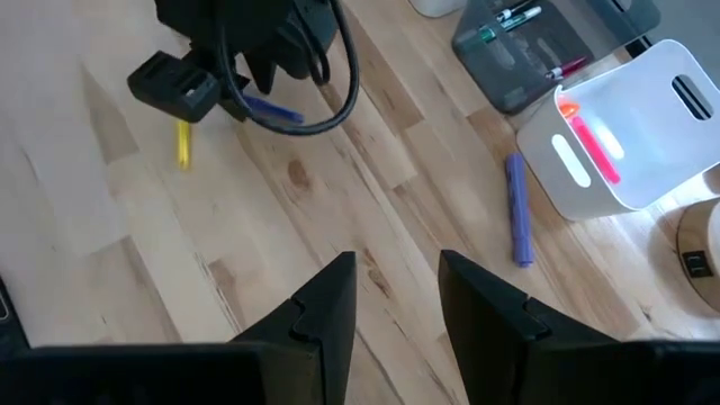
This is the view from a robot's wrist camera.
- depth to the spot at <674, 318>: 39.3 cm
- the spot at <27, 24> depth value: 34.9 cm
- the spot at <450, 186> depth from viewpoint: 38.7 cm
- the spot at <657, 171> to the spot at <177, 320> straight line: 53.6 cm
